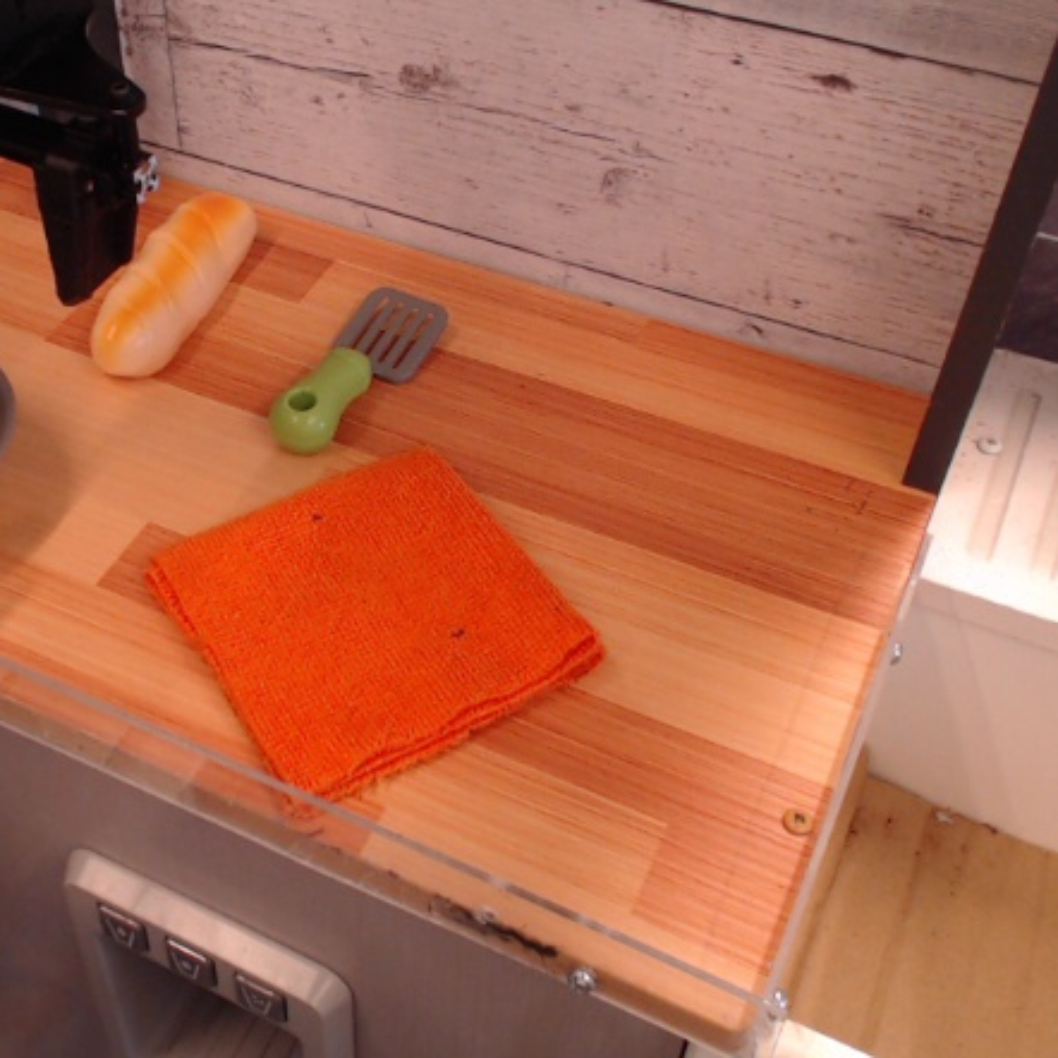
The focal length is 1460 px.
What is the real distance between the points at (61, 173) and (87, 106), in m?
0.020
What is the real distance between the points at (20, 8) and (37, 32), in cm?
1.0
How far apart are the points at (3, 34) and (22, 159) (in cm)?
3.6
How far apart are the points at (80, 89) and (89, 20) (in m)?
0.037
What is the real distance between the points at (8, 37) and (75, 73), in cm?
1.8
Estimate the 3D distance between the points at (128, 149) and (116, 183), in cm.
1.0
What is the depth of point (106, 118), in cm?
37.9
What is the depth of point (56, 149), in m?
0.376
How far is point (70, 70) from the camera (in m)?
0.375
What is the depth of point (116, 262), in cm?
41.7
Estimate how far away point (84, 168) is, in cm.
37.3
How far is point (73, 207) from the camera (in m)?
0.380
